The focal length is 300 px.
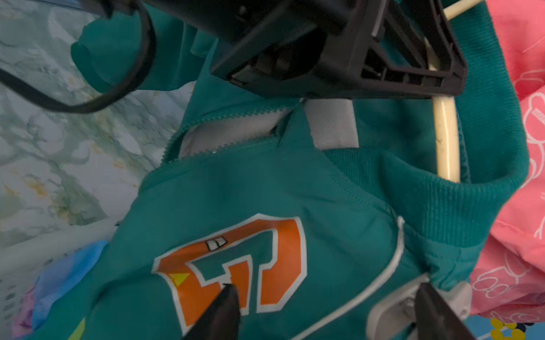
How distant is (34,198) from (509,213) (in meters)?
0.499

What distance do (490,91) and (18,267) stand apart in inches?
14.51

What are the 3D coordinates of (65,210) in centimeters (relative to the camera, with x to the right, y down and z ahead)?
(-24.7, 4.2, 41.9)

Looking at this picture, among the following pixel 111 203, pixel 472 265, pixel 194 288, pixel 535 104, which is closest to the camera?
pixel 472 265

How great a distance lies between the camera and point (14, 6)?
0.509 metres

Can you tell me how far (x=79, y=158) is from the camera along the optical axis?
0.459 meters

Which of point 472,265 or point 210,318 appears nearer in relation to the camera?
point 210,318

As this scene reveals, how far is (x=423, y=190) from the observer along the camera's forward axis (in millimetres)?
115

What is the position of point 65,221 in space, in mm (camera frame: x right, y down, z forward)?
(-243, 53, 413)

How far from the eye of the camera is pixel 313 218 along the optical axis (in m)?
0.135

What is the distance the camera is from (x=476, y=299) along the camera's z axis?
0.303 meters

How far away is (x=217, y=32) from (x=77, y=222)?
406 millimetres

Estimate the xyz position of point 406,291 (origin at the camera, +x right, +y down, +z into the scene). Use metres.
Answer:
(0.051, 0.042, 0.112)

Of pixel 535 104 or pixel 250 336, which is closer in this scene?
pixel 250 336

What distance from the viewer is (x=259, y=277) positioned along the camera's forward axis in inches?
5.30

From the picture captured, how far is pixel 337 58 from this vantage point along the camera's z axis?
8.0 centimetres

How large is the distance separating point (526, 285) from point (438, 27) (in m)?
0.289

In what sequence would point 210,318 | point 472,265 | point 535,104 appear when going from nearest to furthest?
point 210,318 < point 472,265 < point 535,104

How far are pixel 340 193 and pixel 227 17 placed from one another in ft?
0.275

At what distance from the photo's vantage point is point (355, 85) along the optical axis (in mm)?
85

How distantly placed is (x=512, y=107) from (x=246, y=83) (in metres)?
0.121

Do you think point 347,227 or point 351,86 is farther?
point 347,227

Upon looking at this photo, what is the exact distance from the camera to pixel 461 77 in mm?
118
